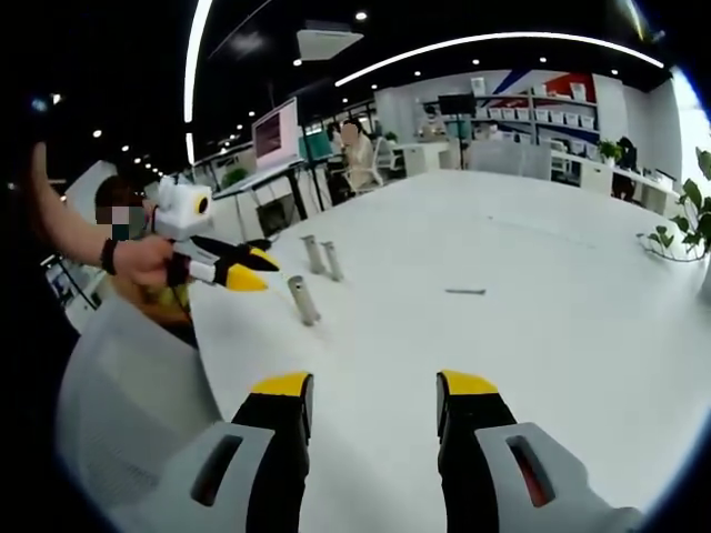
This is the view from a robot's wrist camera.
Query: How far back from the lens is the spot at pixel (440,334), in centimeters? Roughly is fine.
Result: 24
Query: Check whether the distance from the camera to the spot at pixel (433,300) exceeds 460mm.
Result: No.
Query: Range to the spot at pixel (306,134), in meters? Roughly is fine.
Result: 1.70
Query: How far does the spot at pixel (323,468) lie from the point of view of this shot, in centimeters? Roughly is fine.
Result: 13
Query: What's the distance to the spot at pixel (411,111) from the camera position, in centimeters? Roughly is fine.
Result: 444
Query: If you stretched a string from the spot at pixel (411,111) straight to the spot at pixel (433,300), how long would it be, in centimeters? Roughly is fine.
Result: 564
